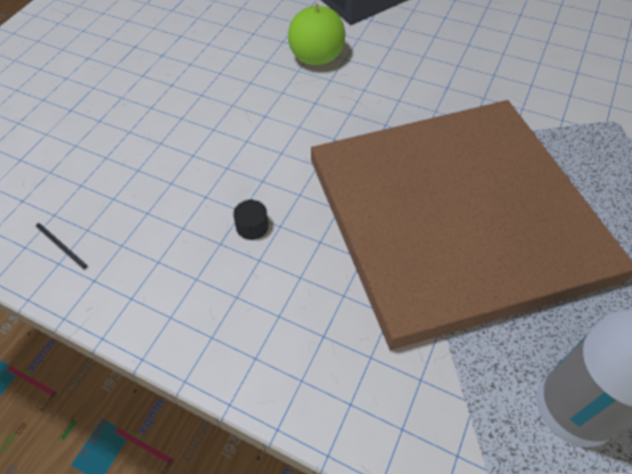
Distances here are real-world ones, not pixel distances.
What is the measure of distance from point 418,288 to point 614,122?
288 millimetres

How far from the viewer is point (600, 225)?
0.458 meters

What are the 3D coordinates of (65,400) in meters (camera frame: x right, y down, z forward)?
(-0.464, 0.303, 1.006)

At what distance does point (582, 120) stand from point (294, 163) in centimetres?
28.6

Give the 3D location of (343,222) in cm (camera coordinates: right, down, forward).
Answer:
(2.2, -1.2, 45.9)

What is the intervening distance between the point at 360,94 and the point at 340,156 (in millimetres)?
110

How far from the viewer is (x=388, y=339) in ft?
1.357

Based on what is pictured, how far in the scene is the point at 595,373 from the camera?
0.320 meters

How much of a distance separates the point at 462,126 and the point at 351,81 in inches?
5.33

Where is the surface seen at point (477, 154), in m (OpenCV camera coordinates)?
(0.143, -0.073, 0.500)

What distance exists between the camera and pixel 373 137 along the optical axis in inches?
20.15

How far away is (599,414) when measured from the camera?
1.108 ft

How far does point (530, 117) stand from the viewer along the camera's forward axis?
556 mm

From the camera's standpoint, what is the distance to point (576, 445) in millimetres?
384

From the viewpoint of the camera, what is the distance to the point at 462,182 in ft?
1.581

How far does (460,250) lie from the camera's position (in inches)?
17.47
